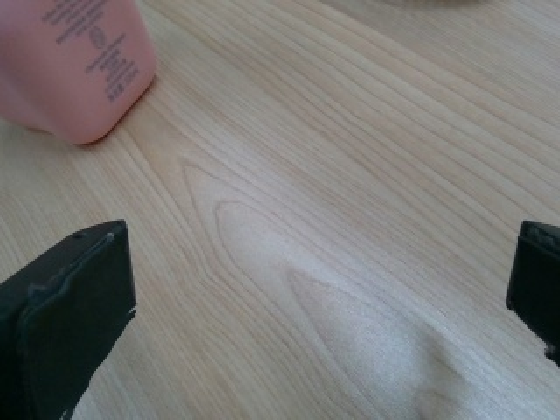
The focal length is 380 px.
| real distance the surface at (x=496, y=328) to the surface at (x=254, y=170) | 110 mm |
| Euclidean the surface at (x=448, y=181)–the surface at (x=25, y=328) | 150 mm |
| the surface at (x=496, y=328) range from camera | 126 mm |
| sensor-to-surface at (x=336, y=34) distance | 213 mm |
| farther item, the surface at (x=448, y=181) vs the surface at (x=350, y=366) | the surface at (x=448, y=181) |
